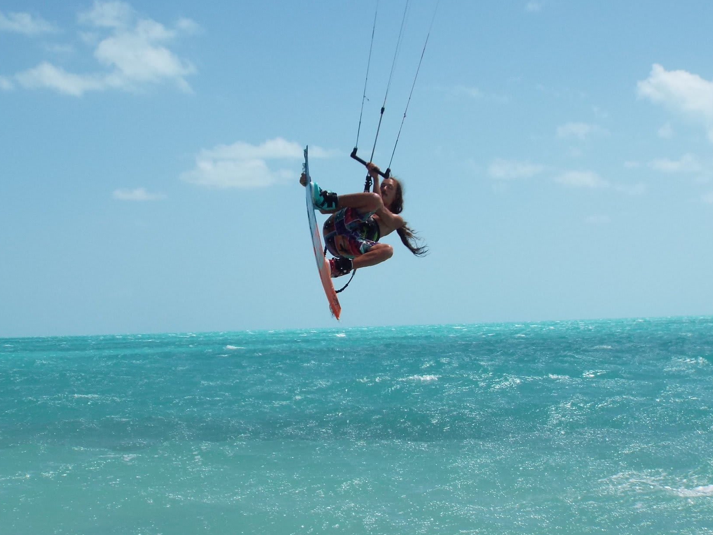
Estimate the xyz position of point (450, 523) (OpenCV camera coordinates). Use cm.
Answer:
(111, 303, 880)

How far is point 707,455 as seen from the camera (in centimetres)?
1181

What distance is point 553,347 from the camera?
42.1 metres

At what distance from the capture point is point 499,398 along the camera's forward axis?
58.8 ft

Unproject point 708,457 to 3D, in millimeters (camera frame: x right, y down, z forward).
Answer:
(5442, 2943, 11727)

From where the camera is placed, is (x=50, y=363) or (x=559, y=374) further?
(x=50, y=363)

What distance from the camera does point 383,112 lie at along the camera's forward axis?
352 inches

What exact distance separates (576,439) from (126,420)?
900cm

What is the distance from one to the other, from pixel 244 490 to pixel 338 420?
516cm

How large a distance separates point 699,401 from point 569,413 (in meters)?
3.47

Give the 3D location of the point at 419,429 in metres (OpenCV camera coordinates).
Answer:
(1.19, 3.09, 14.17)

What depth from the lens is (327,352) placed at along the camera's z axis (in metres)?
41.6

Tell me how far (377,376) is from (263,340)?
1994 inches

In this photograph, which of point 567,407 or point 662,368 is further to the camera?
point 662,368

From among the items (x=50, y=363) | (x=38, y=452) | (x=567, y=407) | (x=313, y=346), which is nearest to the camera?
(x=38, y=452)

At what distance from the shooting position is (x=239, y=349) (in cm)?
4827

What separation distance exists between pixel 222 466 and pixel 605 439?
259 inches

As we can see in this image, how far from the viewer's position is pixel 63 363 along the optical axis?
35648mm

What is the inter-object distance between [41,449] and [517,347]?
34974 millimetres

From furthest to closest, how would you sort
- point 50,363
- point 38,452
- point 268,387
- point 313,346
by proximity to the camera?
point 313,346 > point 50,363 > point 268,387 > point 38,452

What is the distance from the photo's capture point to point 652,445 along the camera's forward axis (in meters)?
12.5

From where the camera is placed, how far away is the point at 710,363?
2588 centimetres
